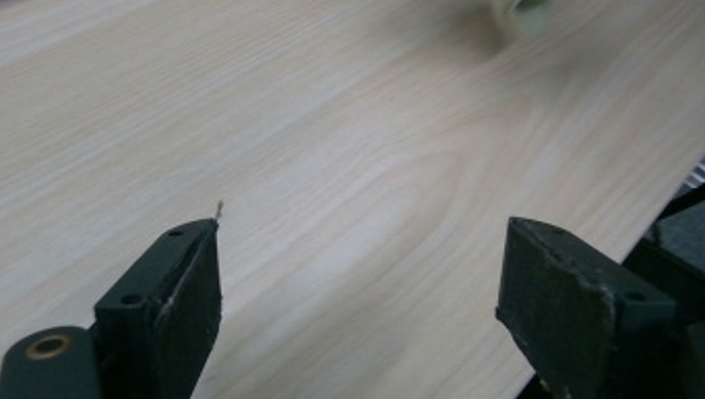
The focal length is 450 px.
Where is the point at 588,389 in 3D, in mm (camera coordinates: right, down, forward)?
(36, 30, 70)

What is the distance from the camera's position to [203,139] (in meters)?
0.149

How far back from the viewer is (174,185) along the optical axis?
13.8 cm

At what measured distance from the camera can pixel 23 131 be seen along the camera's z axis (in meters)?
0.138

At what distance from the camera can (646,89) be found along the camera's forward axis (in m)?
0.201

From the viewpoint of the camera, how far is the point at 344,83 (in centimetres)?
17.2

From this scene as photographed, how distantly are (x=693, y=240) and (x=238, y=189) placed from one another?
1.236m

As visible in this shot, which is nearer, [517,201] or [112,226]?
[112,226]

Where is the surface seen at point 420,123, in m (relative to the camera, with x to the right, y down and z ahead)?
(0.025, -0.028, 0.169)

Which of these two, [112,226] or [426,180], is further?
[426,180]

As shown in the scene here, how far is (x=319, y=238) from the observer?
0.453 feet

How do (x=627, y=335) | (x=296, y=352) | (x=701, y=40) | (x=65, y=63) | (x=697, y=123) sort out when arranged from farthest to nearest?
(x=701, y=40) → (x=697, y=123) → (x=65, y=63) → (x=296, y=352) → (x=627, y=335)

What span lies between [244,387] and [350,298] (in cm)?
3.8

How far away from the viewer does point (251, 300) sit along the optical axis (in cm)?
12.4

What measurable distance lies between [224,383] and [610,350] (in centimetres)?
8.8

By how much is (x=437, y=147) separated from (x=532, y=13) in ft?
0.290

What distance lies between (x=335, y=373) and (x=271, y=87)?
0.336 ft

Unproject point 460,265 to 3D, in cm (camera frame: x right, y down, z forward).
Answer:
(3.3, 2.1, 14.2)

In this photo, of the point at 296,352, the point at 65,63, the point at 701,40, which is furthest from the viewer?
the point at 701,40

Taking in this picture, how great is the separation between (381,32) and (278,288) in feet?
0.390

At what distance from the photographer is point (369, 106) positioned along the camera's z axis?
16.9cm

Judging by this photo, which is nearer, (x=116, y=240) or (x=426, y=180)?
(x=116, y=240)

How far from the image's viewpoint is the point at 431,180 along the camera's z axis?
15.7 centimetres
